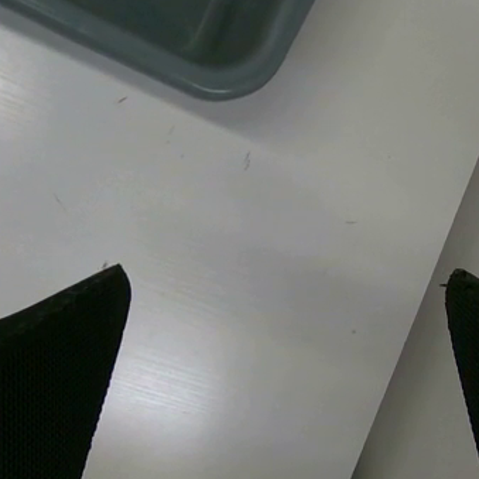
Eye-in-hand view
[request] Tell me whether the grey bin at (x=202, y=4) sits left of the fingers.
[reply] yes
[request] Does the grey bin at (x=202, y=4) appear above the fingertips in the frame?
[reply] Yes.
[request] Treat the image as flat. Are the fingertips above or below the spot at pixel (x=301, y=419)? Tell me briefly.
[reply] The fingertips appear above the spot at pixel (x=301, y=419) in the image.
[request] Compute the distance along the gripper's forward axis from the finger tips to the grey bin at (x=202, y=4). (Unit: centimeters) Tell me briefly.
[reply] 34.9 cm.
